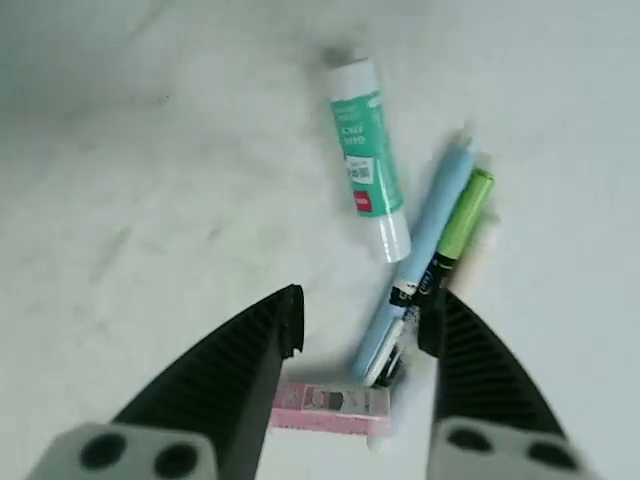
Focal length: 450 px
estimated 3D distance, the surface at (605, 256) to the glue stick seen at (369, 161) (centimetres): 14.0
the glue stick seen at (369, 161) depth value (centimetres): 18.0
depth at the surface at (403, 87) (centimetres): 19.0
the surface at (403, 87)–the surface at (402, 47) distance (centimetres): 1.5
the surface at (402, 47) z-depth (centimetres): 18.5
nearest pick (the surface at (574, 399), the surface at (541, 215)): surface at (541, 215)
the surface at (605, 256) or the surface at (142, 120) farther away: surface at (605, 256)
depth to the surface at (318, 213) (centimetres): 20.2
